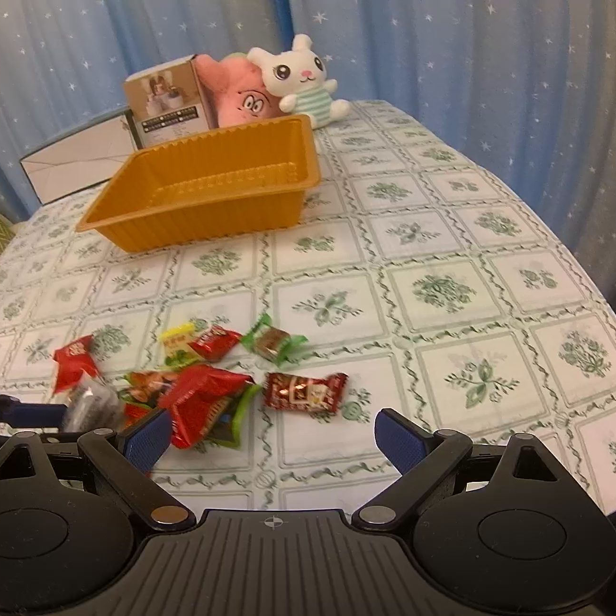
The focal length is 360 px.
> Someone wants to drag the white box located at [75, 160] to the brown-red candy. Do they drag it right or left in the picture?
right
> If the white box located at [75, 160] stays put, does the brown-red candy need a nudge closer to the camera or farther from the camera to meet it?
farther
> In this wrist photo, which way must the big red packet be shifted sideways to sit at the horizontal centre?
right
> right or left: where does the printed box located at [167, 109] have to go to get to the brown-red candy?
right
